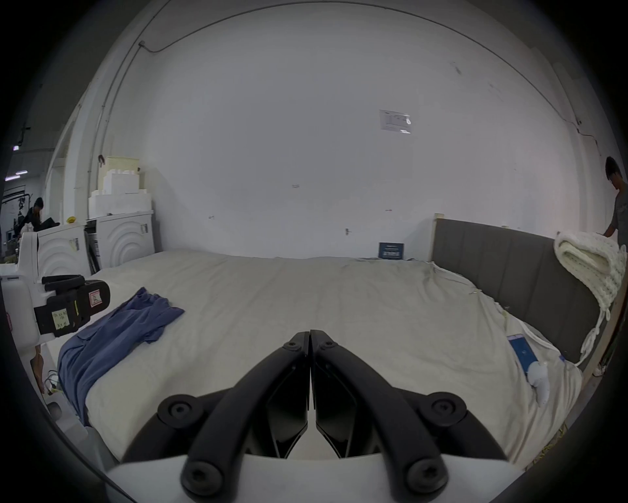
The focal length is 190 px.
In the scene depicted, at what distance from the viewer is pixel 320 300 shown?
24.39 inches

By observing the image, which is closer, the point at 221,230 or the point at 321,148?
the point at 321,148

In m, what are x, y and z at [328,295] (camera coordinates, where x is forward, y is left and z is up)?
(0.653, -0.052, -0.157)

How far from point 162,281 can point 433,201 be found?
1638mm

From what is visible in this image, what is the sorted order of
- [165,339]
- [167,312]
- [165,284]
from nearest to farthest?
[165,339], [167,312], [165,284]

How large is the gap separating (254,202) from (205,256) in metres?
0.49

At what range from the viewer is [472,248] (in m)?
0.66

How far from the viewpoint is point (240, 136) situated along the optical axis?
1.09 m

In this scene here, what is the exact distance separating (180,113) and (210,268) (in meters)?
1.47

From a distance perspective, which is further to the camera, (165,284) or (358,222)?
(358,222)

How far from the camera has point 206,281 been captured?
719 mm

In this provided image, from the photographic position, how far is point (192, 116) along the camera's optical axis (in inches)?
41.61

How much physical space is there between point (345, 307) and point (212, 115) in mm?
1610

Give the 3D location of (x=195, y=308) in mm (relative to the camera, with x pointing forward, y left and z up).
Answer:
(504, 382, -182)

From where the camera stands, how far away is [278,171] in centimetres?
113.4

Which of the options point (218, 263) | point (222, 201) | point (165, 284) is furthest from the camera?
point (222, 201)

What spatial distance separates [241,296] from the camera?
0.62 meters

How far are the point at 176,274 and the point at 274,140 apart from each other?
1.01 meters

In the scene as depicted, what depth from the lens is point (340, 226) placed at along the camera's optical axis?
1181mm

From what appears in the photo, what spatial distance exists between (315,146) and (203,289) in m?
1.04

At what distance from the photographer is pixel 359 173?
1099 mm

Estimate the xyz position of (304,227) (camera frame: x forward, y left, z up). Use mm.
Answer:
(1201, 68, 158)
